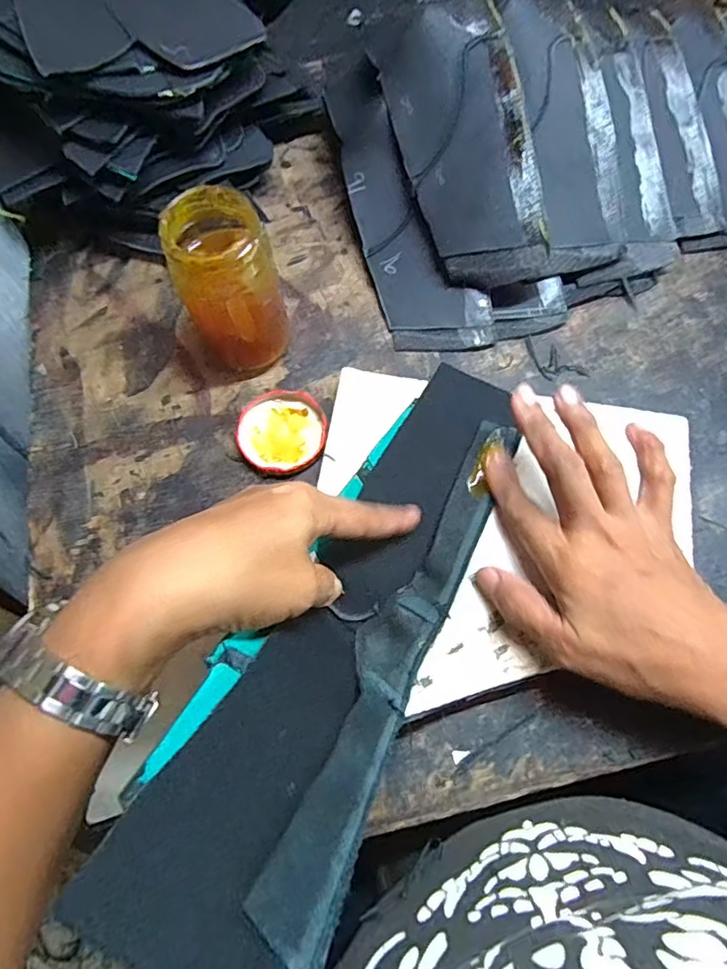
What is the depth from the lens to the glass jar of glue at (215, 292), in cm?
34.8
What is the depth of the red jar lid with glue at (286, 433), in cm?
36.7
